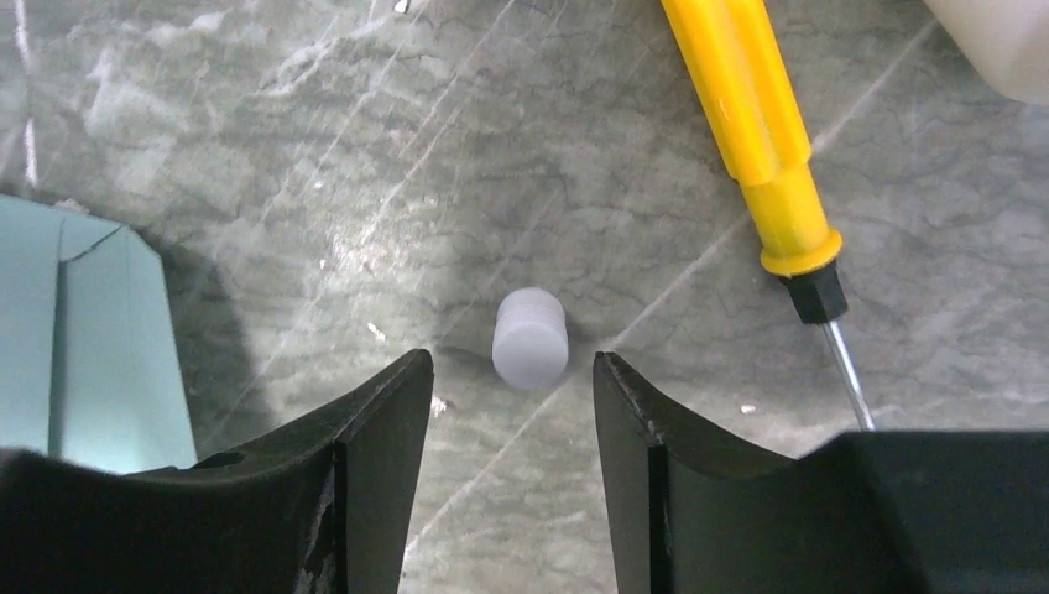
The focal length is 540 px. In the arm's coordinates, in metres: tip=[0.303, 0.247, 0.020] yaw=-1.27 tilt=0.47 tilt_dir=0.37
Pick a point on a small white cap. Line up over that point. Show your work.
Small white cap: at (530, 338)
Going straight down, the gripper lands at: (513, 361)
Offset right in the picture ≈ 0.006 m
Offset up in the picture ≈ 0.012 m
Picture right, in the arm's axes = (cos(yaw), sin(yaw)) = (cos(-1.27), sin(-1.27)) = (0.296, -0.955)
Picture up, in the arm's axes = (-sin(yaw), cos(yaw)) = (0.955, 0.296)
Move = offset right * picture right + offset up * picture up = 0.006 * (0.296, -0.955) + 0.012 * (0.955, 0.296) = (0.013, -0.002) m
Target = tip + move = (0.303, 0.247) + (0.013, -0.002) = (0.316, 0.245) m
Distance to move = sqrt(0.013^2 + (-0.002)^2) = 0.013 m
Lined up to begin with (within 0.02 m)? 0.013 < 0.02, so yes
